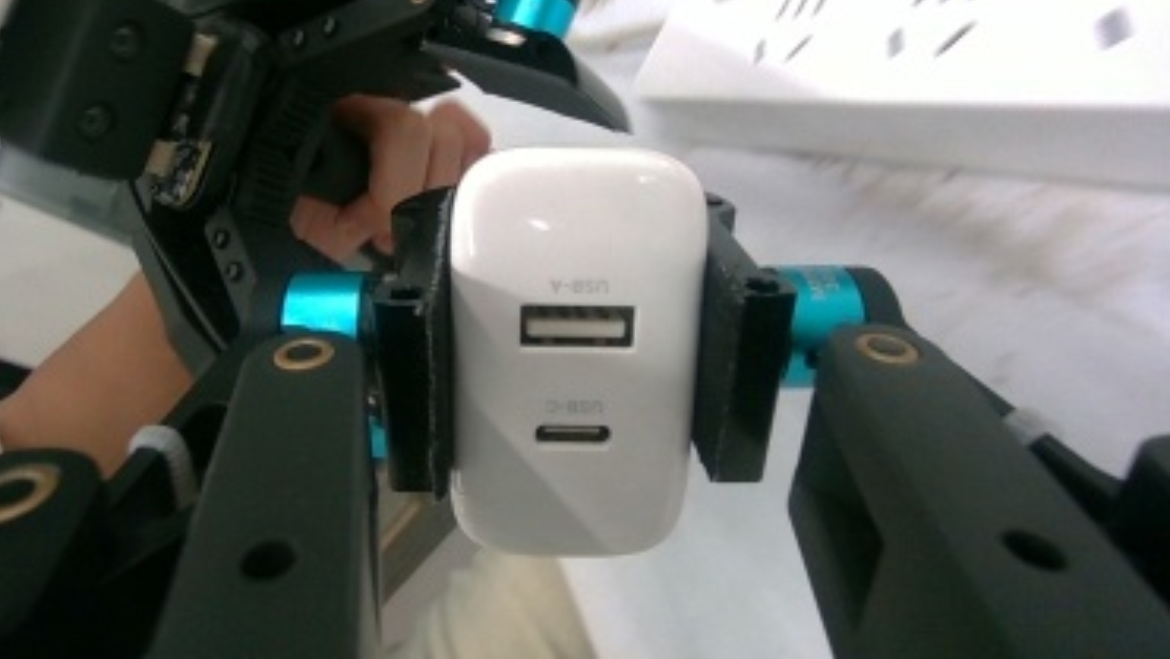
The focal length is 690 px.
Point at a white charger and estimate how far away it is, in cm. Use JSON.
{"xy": [578, 342], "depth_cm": 9.5}
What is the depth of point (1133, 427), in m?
0.119
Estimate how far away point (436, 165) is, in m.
0.223
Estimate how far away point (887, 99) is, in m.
0.153
